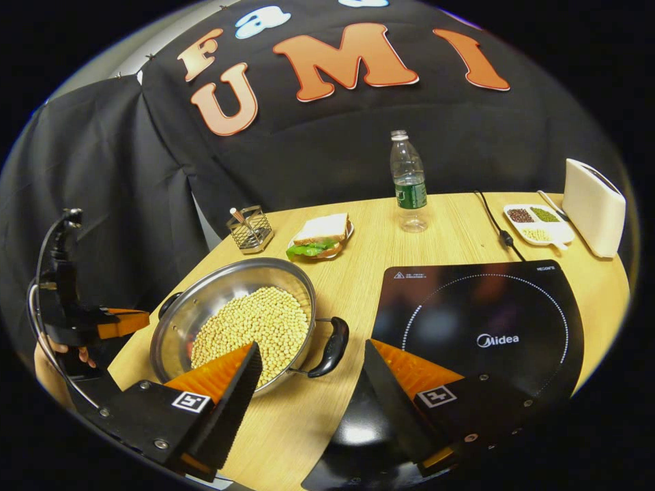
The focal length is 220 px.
proximity winner the induction cooktop at (484, 327) vs point (183, 335):
the induction cooktop at (484, 327)
point (186, 291) distance to camera:
315 millimetres
more distant of point (150, 189) / point (399, 319):
point (150, 189)
